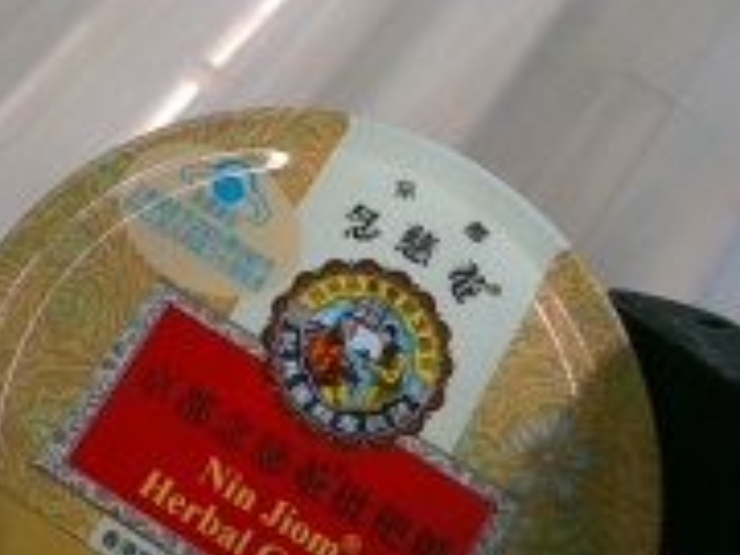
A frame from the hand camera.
- Estimate depth: the round gold candy tin at (293,458). I need it in m.
= 0.078
- I want to know how far the point at (178,528) is from the camera. I need it in m.
= 0.075
- If I'm looking through this camera, how far away is the point at (668,396)? I need it in m.
= 0.094
- distance the point at (680,326) and the round gold candy tin at (293,458)
I need it in m.
= 0.041
- Estimate the distance between the camera and the point at (376,351). I need it in m.
= 0.081
- Tell me the distance from the viewpoint to the point at (388,195). I need it in m.
= 0.084
- Quick check: how far is the point at (376,351) from the point at (265,129)? I need it in m.
= 0.023
